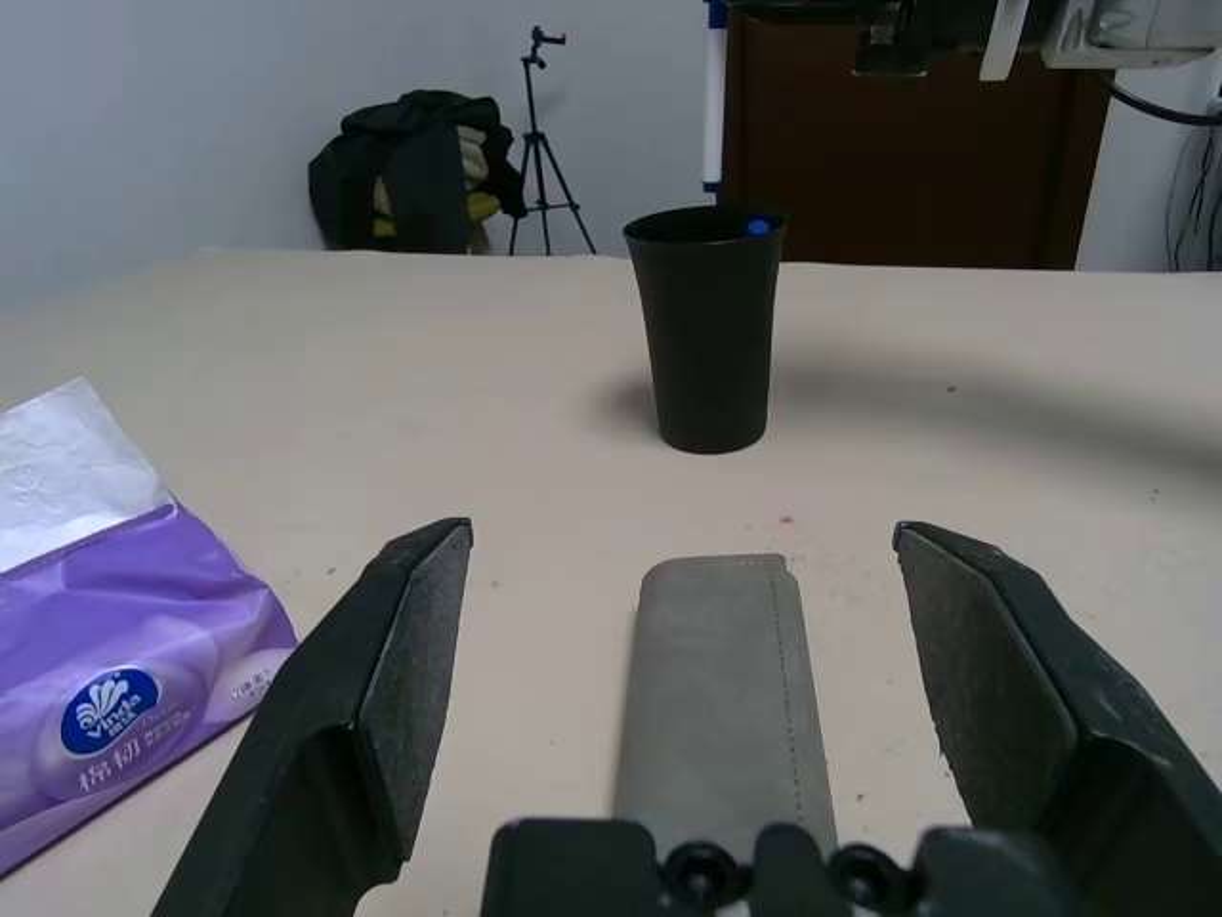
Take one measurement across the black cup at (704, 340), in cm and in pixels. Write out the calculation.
True size ≈ 13.3 cm
Edge pixels: (704, 207), (704, 451)
Size in the image = 451 - 207 = 244 px
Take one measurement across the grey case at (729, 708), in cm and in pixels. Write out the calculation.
True size ≈ 5.7 cm
Edge pixels: (626, 716), (814, 702)
Size in the image = √((814 - 626)² + (716 - 702)²) = 189 px
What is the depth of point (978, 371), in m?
0.458
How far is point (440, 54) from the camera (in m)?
1.937
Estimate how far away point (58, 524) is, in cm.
24.9
